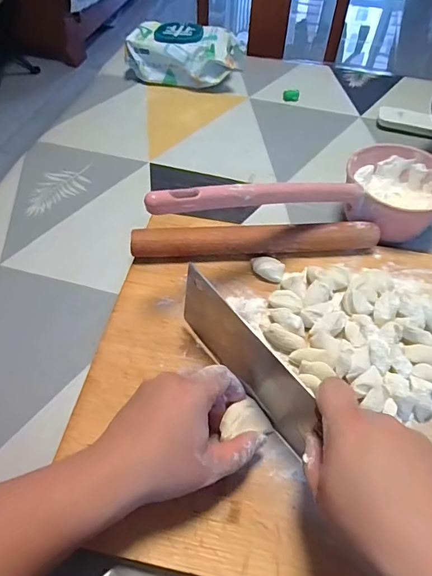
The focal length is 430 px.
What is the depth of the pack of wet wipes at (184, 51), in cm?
73.2
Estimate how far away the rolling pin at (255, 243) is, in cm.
46.6
